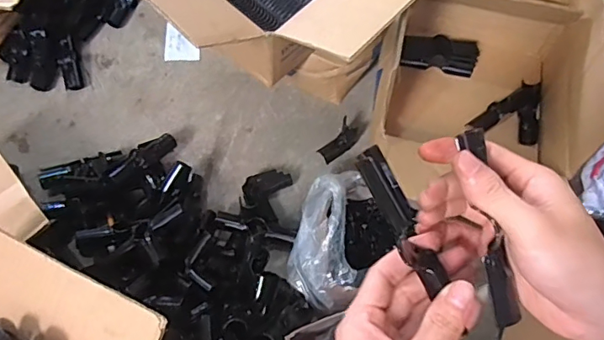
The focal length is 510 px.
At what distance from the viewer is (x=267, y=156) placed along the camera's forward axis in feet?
2.91

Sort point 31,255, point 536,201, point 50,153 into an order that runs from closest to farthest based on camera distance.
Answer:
point 536,201 < point 31,255 < point 50,153

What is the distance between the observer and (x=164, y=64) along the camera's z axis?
3.199ft

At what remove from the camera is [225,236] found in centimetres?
81.4

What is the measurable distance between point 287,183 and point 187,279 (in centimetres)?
22.8

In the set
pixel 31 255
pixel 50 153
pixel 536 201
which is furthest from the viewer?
pixel 50 153

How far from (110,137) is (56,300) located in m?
0.39

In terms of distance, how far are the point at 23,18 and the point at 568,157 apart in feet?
3.15

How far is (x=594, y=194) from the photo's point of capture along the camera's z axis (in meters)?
0.79

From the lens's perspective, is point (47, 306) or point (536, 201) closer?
point (536, 201)

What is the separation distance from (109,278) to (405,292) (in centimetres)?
56.1

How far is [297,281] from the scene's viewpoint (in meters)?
0.74

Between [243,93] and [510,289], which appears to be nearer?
[510,289]

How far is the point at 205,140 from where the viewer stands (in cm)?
90.3

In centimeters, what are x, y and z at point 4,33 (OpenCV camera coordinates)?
(-54.9, -25.2, 93.9)

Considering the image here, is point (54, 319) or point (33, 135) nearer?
point (54, 319)

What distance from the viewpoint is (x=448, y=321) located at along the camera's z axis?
30.2cm

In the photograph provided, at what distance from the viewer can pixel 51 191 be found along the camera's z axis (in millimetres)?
838

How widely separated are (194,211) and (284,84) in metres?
0.31

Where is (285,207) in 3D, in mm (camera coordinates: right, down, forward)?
(-27, 62, 849)

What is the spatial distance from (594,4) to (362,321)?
65.4 centimetres

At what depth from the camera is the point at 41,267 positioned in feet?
1.88

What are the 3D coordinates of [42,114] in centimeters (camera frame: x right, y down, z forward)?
(-46.8, -9.9, 91.8)
